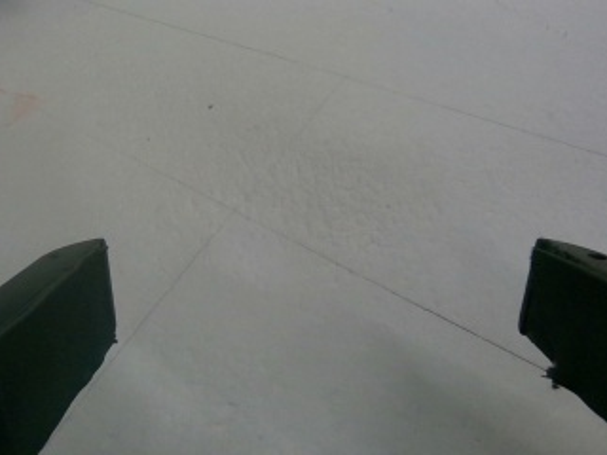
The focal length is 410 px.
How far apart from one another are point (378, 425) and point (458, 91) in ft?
0.493

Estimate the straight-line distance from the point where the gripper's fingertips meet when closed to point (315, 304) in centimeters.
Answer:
4.1

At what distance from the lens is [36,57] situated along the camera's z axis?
9.75 inches

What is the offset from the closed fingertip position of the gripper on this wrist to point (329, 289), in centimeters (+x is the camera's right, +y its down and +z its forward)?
(0.7, 1.6, 3.7)

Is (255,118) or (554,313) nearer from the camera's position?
(554,313)

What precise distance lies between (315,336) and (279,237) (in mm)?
42

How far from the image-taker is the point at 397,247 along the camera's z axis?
15.7 cm

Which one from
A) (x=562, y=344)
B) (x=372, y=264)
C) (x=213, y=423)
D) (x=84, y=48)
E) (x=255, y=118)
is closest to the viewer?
(x=562, y=344)

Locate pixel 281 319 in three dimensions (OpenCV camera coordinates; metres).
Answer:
(-0.008, 0.033, 0.146)

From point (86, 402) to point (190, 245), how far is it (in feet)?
0.219

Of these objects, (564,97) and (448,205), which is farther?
(564,97)

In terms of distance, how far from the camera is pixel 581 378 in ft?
0.264

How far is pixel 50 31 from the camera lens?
0.262 meters

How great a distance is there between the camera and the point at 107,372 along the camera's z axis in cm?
14.1

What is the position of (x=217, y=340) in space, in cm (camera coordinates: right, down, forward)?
(-3.1, 4.0, 14.4)

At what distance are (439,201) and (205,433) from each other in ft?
0.390

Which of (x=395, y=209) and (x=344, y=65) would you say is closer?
(x=395, y=209)

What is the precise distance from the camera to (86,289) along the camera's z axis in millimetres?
76

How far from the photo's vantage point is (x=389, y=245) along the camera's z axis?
6.20 inches

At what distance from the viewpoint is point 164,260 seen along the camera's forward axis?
0.533 feet

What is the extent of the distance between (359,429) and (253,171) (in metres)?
0.110

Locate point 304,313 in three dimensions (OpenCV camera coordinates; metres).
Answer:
(0.000, 0.030, 0.146)

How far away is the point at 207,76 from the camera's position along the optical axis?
8.68 inches

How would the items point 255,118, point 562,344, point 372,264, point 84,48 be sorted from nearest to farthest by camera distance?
point 562,344 → point 372,264 → point 255,118 → point 84,48

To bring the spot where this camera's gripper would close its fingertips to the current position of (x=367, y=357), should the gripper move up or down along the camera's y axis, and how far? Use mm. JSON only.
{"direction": "down", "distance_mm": 36}

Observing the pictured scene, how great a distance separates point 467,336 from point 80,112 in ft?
0.702

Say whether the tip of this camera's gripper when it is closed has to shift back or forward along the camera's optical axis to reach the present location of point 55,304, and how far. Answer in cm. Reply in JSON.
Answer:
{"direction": "back", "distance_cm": 4.7}
